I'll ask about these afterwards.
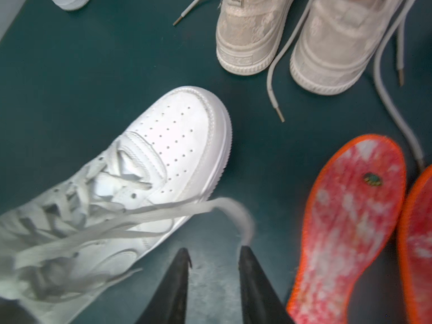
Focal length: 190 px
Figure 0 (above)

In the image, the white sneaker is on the left.
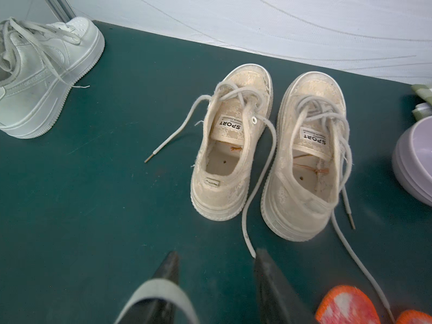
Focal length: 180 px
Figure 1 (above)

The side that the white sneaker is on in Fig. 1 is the left.
